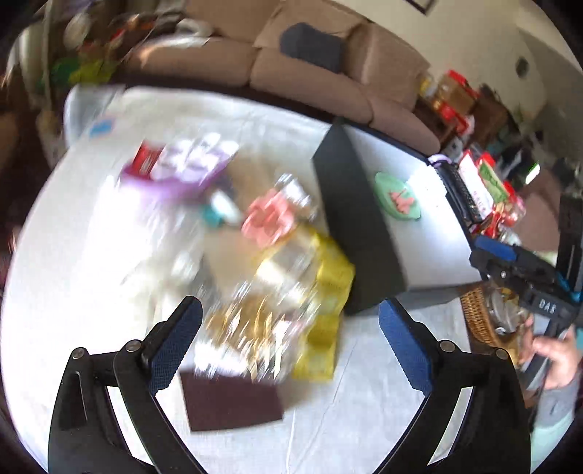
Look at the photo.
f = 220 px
Which of the two, the point at x=402, y=217 or the point at x=362, y=369, is further from the camera?
A: the point at x=362, y=369
B: the point at x=402, y=217
=> B
Which of the two, the point at x=299, y=391 or the point at x=376, y=100, is further from the camera?
A: the point at x=376, y=100
B: the point at x=299, y=391
=> A
Which of the two, the point at x=237, y=236 or the point at x=384, y=89, is further from the camera?
A: the point at x=237, y=236
B: the point at x=384, y=89
=> B
camera to the point at x=420, y=170 distance pls
A: 73.6 centimeters
B: 32.6 centimeters
C: 49.0 centimeters
=> C
Please determine how far apart the point at x=237, y=236 and the point at x=402, y=217 are.
A: 37.4 centimeters
B: 17.5 centimeters
=> A
What is the direct line distance between the point at x=376, y=100 and the point at x=299, y=391?
A: 259.4 centimeters
B: 495.6 centimeters
C: 135.8 centimeters
=> C
